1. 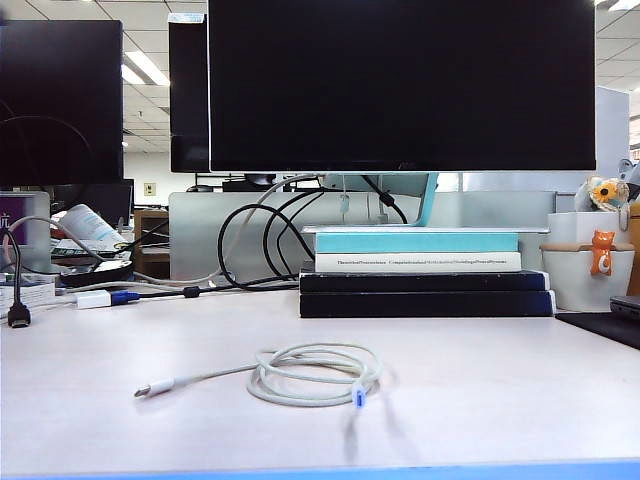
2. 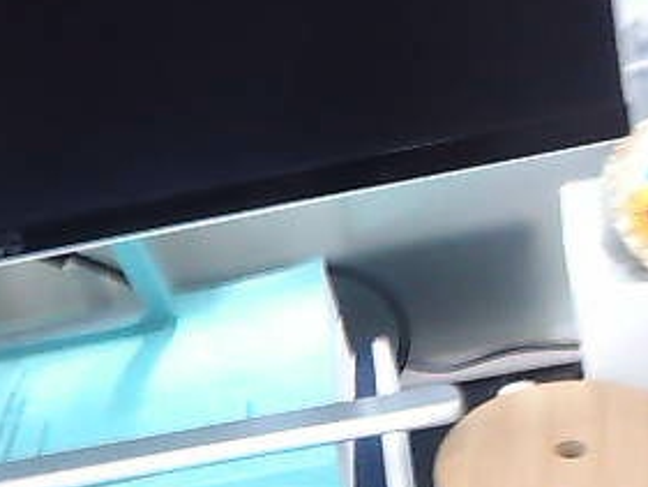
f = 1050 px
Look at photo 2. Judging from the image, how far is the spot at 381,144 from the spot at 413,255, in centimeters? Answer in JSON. {"value_cm": 21.0}
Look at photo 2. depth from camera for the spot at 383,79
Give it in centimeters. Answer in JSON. {"value_cm": 40.9}
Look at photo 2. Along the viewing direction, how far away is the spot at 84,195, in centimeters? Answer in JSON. {"value_cm": 42.2}
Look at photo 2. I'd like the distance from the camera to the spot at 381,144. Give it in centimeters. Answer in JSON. {"value_cm": 41.9}
